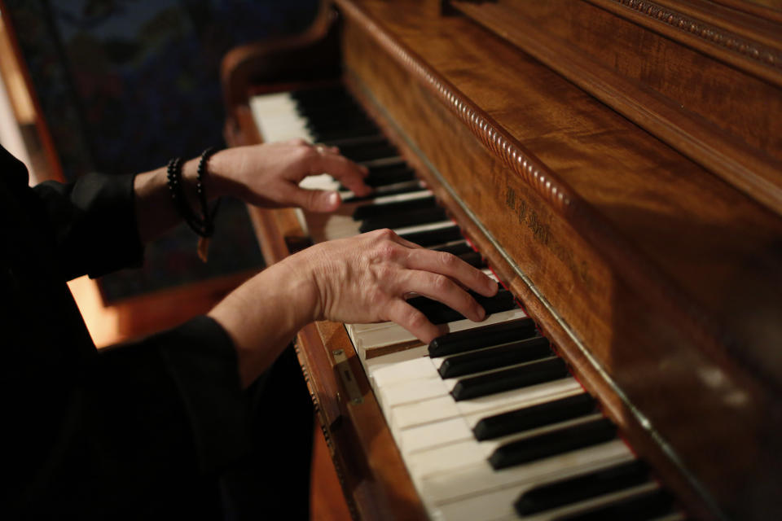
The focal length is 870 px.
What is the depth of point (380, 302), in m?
0.641
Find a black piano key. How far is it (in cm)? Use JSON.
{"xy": [582, 488], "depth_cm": 54.9}
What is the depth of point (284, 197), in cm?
81.3
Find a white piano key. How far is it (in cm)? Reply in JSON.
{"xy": [520, 472], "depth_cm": 56.4}
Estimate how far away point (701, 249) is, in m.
0.529
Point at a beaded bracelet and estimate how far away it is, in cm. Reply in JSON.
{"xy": [184, 207], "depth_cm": 83.5}
